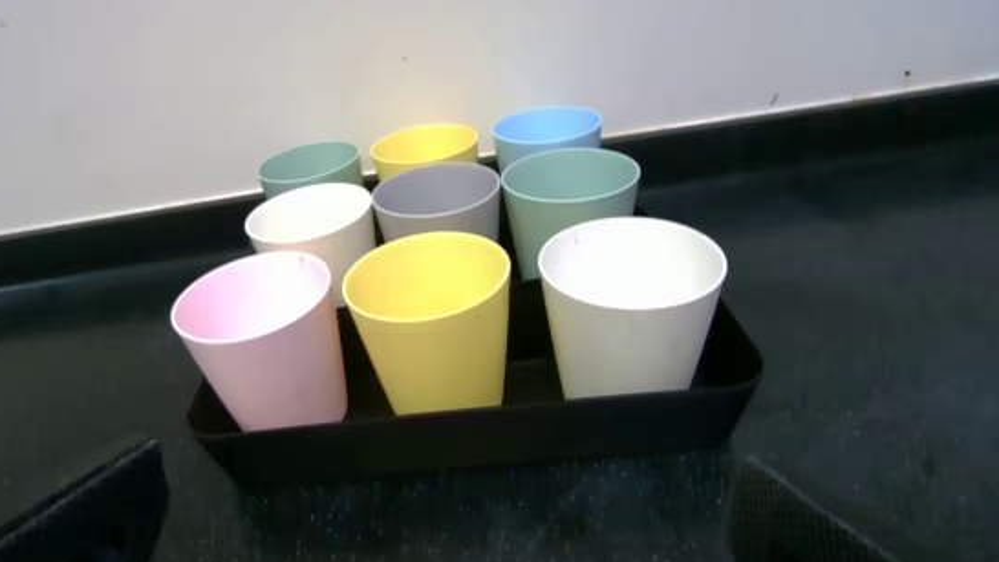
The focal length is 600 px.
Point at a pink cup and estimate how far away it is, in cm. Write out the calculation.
Pixel: (288, 359)
Edges: (189, 351), (336, 332)
Size in the image = sqrt((336 - 189)**2 + (351 - 332)**2) = 148 px
Actual size ~ 6.9 cm
Depth = focal length * actual size / size in the image = 600 * 6.9 / 148 = 28.0 cm
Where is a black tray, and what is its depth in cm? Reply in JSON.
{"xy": [544, 427], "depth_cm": 27.3}
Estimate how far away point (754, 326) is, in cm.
33.0
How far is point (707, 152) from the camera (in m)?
0.468
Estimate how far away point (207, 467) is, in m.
0.316
